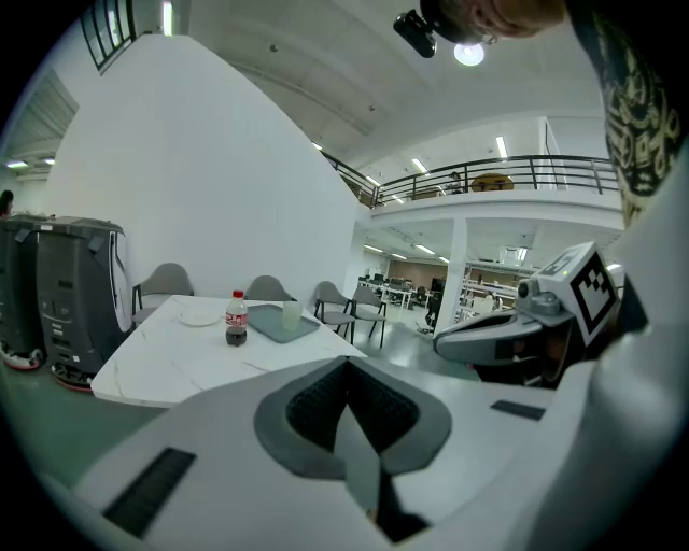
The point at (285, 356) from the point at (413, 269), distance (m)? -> Looks like 6.08 m.
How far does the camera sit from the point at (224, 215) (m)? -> The camera is 1.28 m from the point at (224, 215).
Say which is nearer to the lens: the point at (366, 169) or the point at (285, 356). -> The point at (285, 356), by the look of it.
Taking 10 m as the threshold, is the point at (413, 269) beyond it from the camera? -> Nope
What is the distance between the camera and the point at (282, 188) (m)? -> Roughly 1.57 m from the viewpoint.
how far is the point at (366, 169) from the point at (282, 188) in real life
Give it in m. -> Close to 6.63 m.
